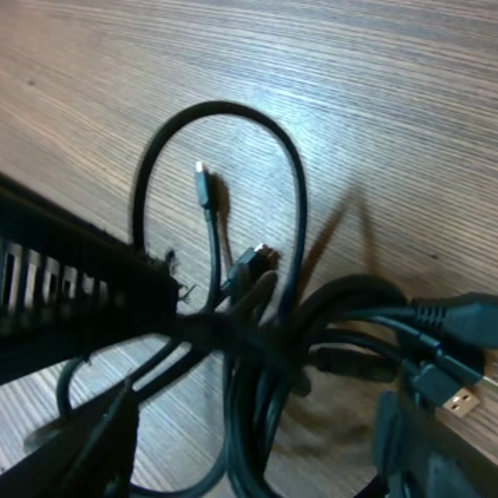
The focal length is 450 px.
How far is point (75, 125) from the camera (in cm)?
34.4
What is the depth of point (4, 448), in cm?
32.7
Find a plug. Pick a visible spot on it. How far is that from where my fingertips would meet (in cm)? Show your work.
Where the fingertips would meet: at (261, 412), depth ≈ 9.5 cm
Plug: at (490, 323), depth ≈ 17.1 cm
Forward = object depth - fingertip depth = 17.1 - 9.5 = 7.6 cm
Right of the fingertips ≈ 8.8 cm
Down from the fingertips ≈ -0.6 cm
Distance = sqrt(forward^2 + right^2 + down^2) = sqrt(7.6^2 + 8.8^2 + (-0.6)^2) = 11.6 cm
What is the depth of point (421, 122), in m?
0.215
